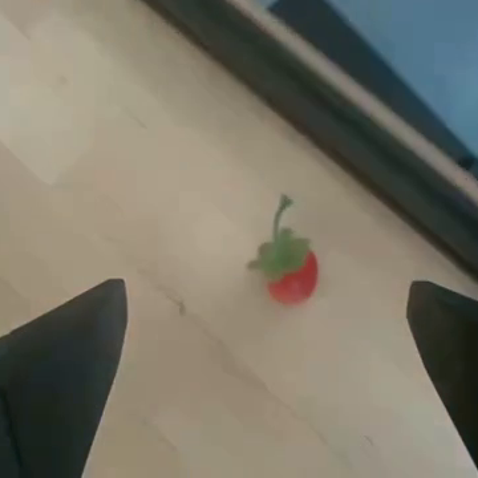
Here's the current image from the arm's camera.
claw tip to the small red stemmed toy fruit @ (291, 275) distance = 3.1 inches
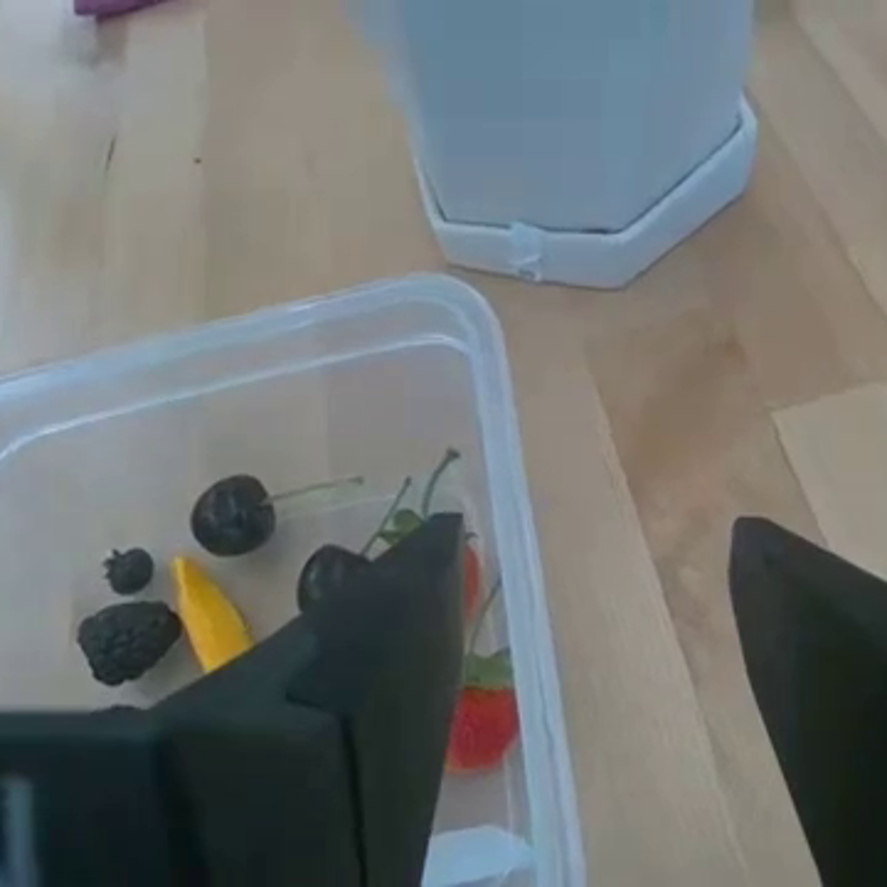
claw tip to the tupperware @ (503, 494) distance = 2.2 inches
